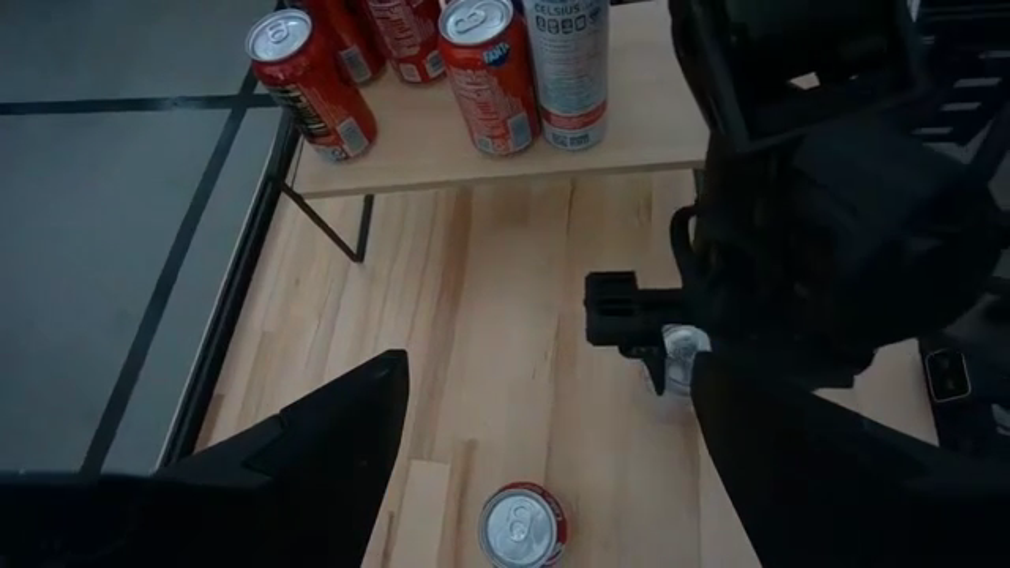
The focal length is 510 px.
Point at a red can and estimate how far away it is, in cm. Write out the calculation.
Position in the image: (482, 29)
Edges: (450, 83), (531, 69)
Apparent size = √((531 - 450)² + (83 - 69)²) = 82 px
Physical size ≈ 6.2 cm
Distance = focal length × physical size / apparent size = 510 × 6.2 / 82 = 38.6 cm
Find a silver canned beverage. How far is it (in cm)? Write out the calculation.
Position in the image: (573, 128)
Edges: (535, 74), (606, 74)
Apparent size = 606 - 535 = 71 px
Physical size ≈ 5.4 cm
Distance = focal length × physical size / apparent size = 510 × 5.4 / 71 = 38.8 cm
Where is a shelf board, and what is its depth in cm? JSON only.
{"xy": [422, 156], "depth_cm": 47.3}
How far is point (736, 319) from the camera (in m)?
0.270
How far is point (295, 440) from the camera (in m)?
0.066
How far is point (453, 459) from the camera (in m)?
0.500
